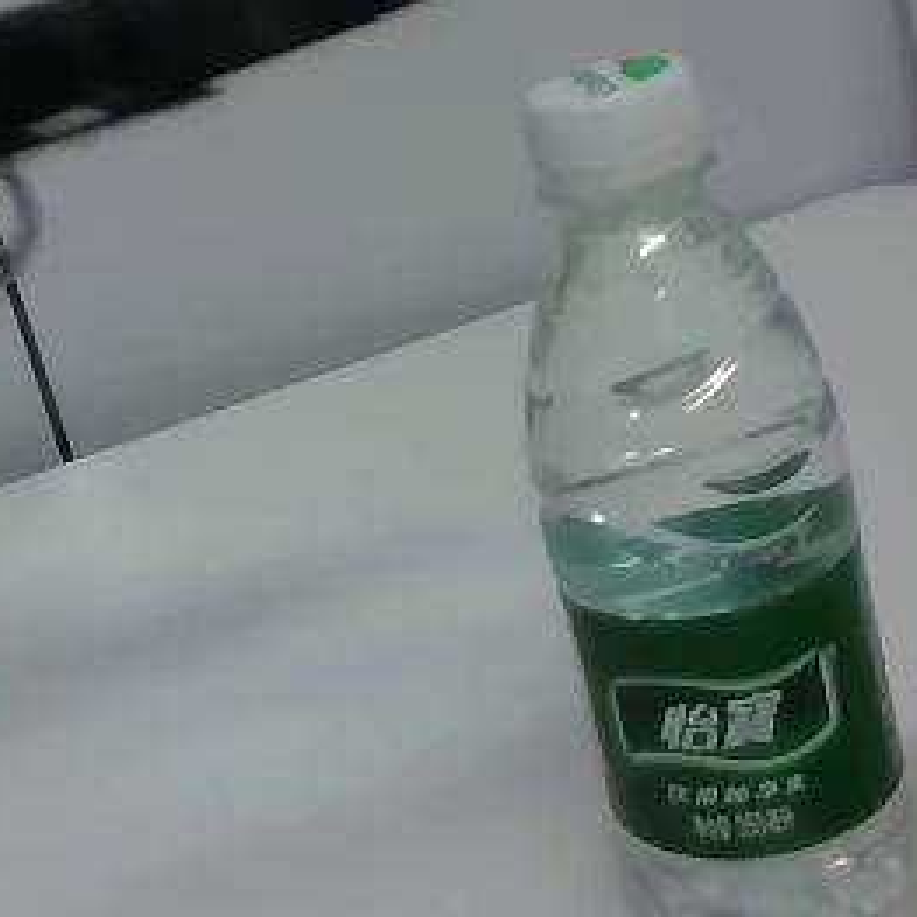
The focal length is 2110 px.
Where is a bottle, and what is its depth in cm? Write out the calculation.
Pixel: (691, 463)
Edges: (549, 540), (848, 484)
Size in pixels = √((848 - 549)² + (540 - 484)²) = 304 px
True size ≈ 5.7 cm
Depth = focal length × true size / size in pixels = 2110 × 5.7 / 304 = 39.6 cm
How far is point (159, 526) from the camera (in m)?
0.72
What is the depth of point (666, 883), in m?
0.43
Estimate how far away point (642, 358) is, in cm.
38.7
